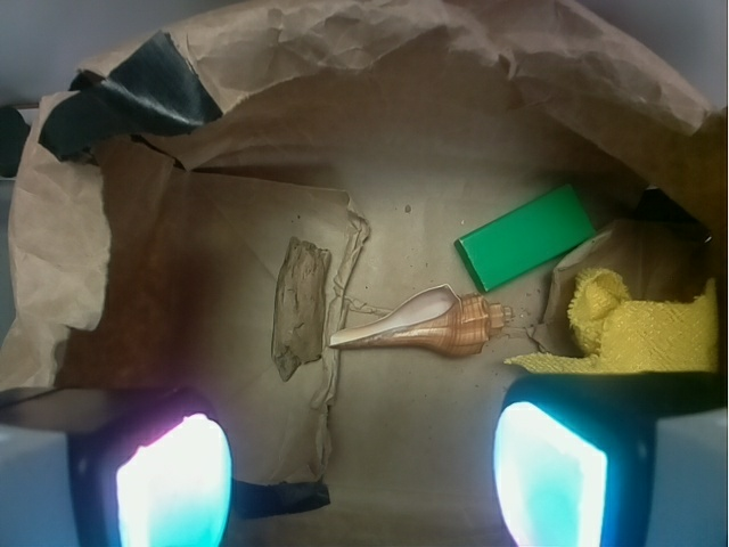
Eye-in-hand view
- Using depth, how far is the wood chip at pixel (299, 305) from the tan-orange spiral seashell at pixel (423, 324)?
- 5.8 cm
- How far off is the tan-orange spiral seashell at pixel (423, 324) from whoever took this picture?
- 17.2 cm
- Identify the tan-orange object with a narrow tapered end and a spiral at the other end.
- a seashell
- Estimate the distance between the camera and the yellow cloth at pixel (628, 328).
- 14.5 cm
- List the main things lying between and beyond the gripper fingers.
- seashell, wood piece, green block, yellow cloth, brown paper
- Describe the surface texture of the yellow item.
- It has a rough, bumpy, terry-like texture.
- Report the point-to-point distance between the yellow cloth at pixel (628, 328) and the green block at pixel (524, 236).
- 5.9 cm
